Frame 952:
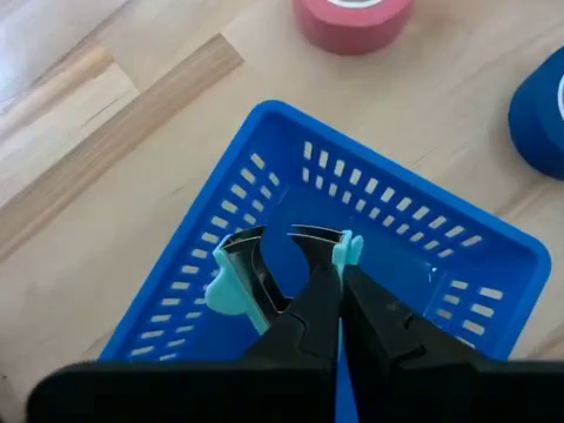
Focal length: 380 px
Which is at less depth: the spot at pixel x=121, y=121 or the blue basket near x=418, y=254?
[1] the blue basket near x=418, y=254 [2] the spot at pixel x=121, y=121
1
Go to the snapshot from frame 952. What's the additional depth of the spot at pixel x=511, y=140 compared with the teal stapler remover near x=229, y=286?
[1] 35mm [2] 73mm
2
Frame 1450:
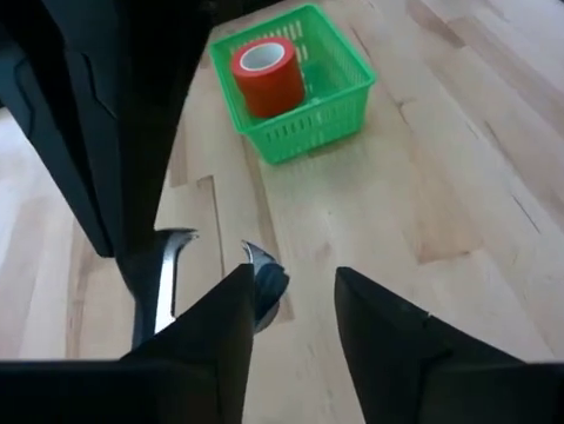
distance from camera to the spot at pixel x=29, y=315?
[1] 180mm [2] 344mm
2
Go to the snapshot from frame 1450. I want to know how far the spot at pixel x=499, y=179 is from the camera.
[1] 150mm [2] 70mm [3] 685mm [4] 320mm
4
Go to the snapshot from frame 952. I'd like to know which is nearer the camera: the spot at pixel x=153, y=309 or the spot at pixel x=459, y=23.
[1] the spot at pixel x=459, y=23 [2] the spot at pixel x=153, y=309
2
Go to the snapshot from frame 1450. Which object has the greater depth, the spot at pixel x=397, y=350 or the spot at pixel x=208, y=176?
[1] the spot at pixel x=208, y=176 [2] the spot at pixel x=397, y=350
1
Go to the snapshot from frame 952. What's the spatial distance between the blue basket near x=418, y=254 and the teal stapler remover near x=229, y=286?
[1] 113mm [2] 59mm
1
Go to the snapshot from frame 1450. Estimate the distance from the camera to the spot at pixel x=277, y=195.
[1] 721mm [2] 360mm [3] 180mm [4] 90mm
2
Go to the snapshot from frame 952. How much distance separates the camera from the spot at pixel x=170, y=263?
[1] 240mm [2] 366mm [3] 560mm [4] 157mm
4
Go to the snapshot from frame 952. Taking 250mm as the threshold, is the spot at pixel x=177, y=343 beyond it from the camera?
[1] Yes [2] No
2
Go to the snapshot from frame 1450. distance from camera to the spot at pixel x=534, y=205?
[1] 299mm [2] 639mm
1
